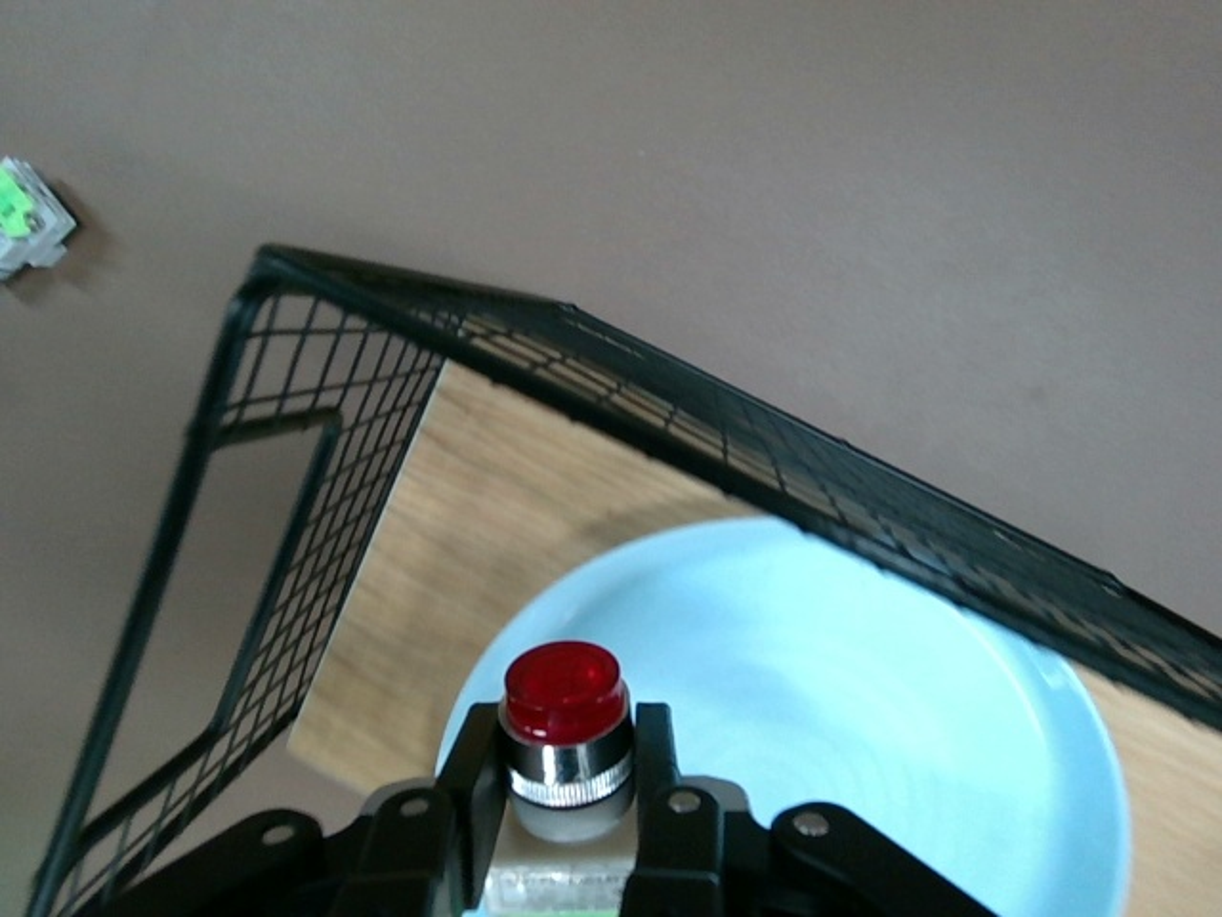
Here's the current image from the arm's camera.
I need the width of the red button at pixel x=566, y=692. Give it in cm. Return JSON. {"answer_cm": 2.3}
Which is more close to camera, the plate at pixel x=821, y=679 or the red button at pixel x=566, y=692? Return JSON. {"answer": "red button"}
